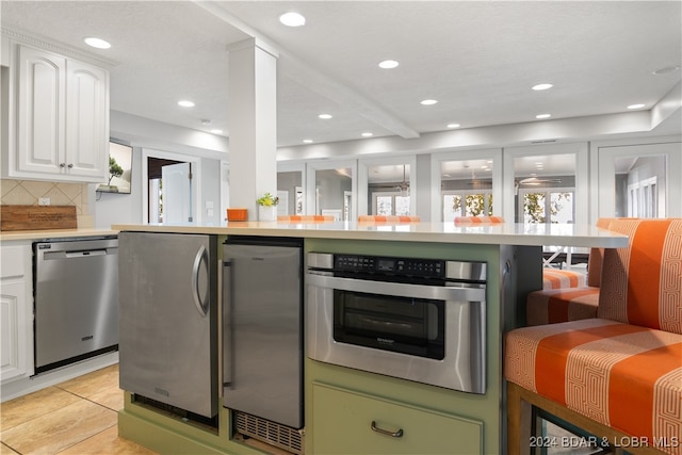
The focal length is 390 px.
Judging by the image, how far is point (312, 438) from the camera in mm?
1355

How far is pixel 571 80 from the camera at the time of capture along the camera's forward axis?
3576mm

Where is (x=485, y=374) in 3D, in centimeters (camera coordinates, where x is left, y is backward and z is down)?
(-39, -106, 40)

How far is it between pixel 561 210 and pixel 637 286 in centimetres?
505

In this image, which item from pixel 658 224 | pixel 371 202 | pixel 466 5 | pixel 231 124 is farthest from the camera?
pixel 371 202

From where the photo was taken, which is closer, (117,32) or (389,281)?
(389,281)

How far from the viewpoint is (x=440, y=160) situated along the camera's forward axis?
6.29 meters

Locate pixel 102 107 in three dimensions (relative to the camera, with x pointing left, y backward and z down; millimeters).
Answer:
(1880, -3070, -951)

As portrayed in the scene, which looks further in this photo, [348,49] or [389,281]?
[348,49]

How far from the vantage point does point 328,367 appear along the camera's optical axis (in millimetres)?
1329

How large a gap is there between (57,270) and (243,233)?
1.80 meters

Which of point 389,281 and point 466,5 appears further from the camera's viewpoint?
point 466,5

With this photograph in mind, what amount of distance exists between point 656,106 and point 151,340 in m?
5.39

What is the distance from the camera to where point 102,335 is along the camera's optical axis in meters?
2.78

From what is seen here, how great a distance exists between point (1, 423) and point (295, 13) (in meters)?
2.77

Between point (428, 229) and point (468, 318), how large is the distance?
0.34m

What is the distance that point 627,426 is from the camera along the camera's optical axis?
82 cm

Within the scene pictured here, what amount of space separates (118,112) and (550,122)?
17.7 ft

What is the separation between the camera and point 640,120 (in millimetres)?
4648

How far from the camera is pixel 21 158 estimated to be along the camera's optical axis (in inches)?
103

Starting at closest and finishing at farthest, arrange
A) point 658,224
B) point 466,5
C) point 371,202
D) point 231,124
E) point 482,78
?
1. point 658,224
2. point 466,5
3. point 231,124
4. point 482,78
5. point 371,202

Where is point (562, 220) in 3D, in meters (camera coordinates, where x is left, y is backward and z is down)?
(-3.20, -5.62, -0.11)

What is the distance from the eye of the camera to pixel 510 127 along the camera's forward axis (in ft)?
17.5
